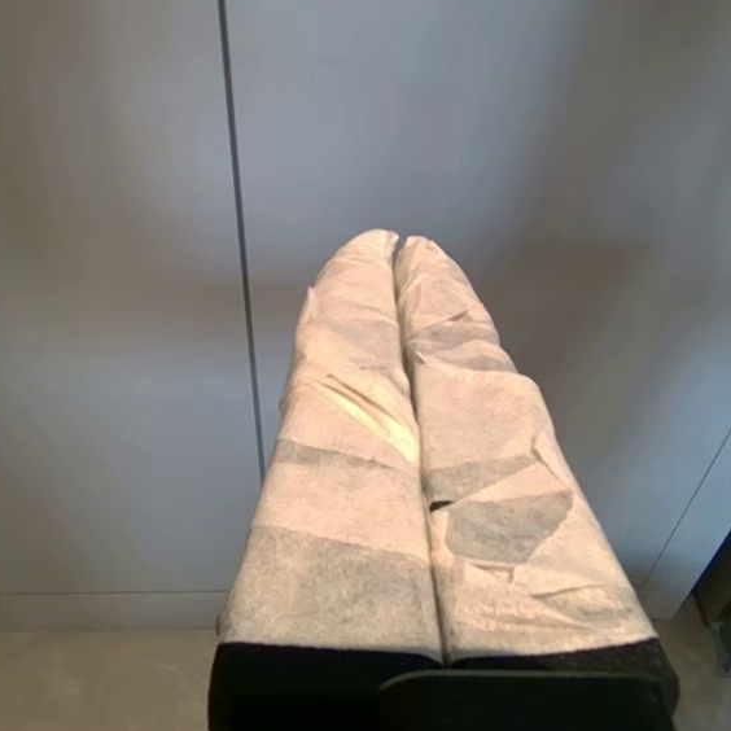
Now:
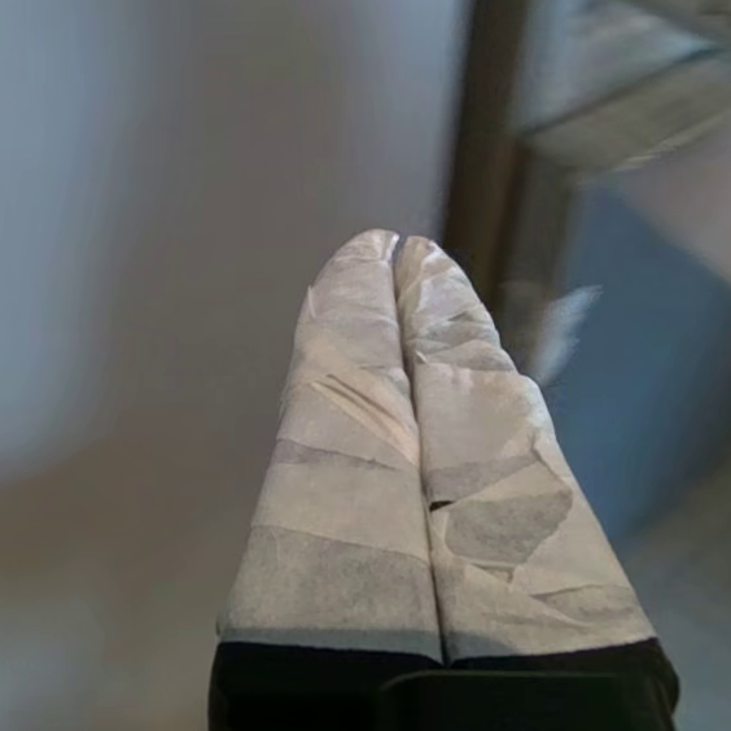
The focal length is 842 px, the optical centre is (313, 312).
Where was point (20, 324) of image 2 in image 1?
[351, 105]
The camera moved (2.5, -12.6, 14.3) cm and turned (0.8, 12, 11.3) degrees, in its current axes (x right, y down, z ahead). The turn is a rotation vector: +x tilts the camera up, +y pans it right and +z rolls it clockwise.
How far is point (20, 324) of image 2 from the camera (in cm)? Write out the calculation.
In image 1: (351, 105)
Lens distortion: small
Corrected for the turn = (351, 105) rotated by (-0.8, -12, -11.3) degrees = (134, 128)
Shift in y = 128 - 324 = -196 px
Pixels from centre = 128 - 312 = -184 px
Depth = (focal length * move down - pixels from centre * move ahead) / shift = (842 * (-12.6) - (-184) * 14.3) / (-196) = (-10609.2 - (-2631.2)) / (-196) = -7978 / (-196) = 40.7 cm
